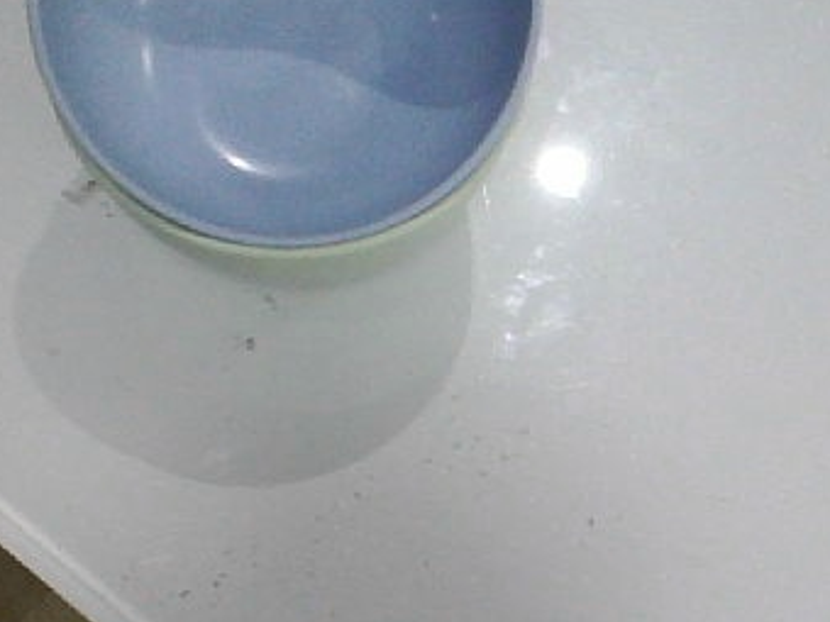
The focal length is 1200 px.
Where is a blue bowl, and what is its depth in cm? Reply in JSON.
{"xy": [281, 59], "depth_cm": 39.6}
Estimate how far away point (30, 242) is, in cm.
38.0
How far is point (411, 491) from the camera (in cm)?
35.6
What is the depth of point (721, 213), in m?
0.386
